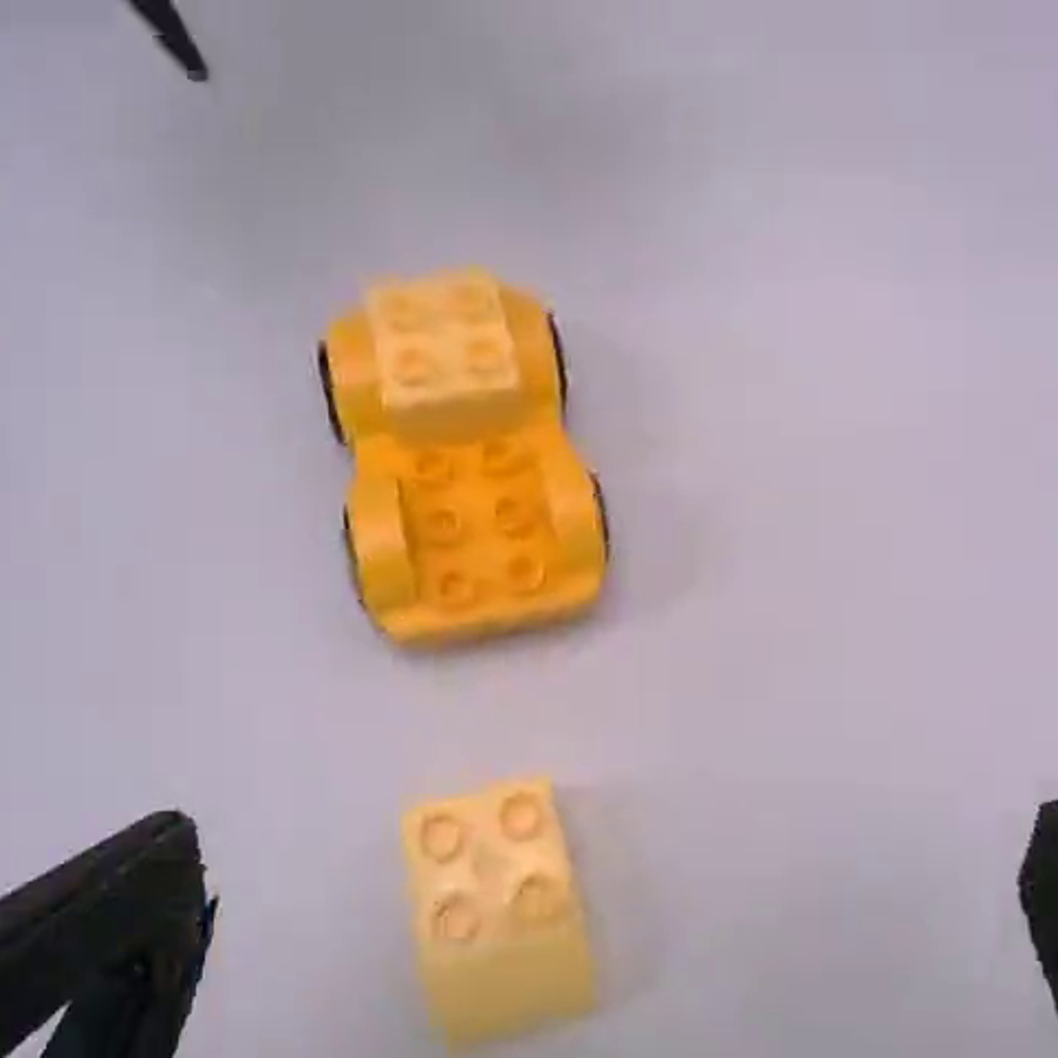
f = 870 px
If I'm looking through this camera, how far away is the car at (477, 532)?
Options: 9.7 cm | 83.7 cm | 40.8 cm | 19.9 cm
19.9 cm
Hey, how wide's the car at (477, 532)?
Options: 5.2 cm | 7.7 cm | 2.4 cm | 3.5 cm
5.2 cm
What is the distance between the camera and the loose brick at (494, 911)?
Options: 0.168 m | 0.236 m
0.168 m
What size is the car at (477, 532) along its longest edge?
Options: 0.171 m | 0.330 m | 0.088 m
0.088 m
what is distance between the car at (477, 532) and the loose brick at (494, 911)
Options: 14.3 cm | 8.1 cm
8.1 cm
